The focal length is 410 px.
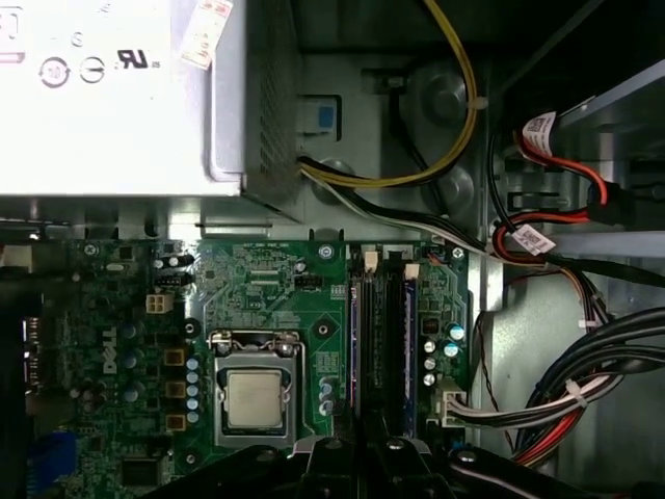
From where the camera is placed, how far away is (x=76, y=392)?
0.730 ft

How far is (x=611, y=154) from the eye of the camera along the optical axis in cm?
21.5

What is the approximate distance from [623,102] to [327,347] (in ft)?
0.562

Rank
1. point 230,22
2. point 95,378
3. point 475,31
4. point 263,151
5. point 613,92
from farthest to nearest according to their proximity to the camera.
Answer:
point 95,378 → point 475,31 → point 613,92 → point 263,151 → point 230,22

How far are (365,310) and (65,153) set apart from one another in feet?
0.525

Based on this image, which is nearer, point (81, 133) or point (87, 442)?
point (81, 133)

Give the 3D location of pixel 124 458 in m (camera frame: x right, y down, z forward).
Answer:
(-0.119, 0.117, 0.232)

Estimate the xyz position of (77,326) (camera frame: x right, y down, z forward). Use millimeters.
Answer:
(-145, 41, 232)

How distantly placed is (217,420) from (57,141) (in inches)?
7.11

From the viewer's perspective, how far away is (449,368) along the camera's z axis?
0.223 m

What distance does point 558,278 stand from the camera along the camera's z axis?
0.241 metres

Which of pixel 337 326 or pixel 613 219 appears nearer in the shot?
pixel 613 219

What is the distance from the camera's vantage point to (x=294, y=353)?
0.745 ft

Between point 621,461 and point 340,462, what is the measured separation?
0.242 m

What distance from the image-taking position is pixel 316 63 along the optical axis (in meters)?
0.237

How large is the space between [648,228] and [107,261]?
30.8 cm

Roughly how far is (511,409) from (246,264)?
0.583 feet

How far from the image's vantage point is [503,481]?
9.3 cm

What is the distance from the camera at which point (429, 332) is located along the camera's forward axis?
0.221 metres

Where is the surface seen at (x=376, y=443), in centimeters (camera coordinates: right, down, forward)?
(1.2, 5.2, 11.3)

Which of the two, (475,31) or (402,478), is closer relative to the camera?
(402,478)

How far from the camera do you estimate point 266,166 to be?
0.114m

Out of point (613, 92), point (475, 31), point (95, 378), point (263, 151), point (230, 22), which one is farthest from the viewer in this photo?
point (95, 378)
